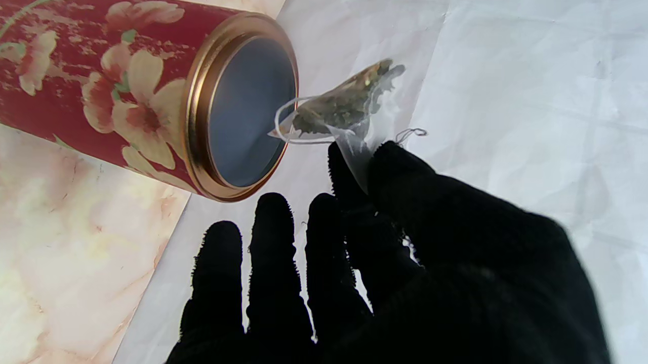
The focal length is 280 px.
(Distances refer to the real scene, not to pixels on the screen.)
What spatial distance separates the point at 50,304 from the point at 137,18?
0.904ft

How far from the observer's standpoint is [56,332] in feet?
0.829

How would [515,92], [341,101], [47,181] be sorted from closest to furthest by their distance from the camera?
[341,101], [47,181], [515,92]

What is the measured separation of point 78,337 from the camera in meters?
0.275

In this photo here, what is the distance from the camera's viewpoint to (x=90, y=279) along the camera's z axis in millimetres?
272

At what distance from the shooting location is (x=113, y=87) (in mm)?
115

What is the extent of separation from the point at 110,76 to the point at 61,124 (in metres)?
0.045

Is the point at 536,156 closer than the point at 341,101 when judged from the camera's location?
No

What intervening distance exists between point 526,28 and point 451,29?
3.60 inches

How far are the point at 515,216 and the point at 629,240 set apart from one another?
0.315 metres

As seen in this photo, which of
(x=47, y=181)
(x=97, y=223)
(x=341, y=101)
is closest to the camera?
(x=341, y=101)

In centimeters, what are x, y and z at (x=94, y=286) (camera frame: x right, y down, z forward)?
(-23.9, 11.0, 27.9)

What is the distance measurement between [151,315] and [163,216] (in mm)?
120

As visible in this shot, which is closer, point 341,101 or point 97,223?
point 341,101

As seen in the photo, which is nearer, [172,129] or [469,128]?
[172,129]

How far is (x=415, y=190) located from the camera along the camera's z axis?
74 mm

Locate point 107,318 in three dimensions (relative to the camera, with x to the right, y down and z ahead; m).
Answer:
(-0.246, 0.155, 0.303)

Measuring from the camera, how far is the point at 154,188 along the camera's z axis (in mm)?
317

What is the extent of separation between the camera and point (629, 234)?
254 mm

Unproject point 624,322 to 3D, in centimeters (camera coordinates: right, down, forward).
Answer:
(24.9, 12.2, 22.6)

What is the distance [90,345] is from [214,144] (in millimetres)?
330

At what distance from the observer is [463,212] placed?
0.062m

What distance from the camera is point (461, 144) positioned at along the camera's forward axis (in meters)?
0.319
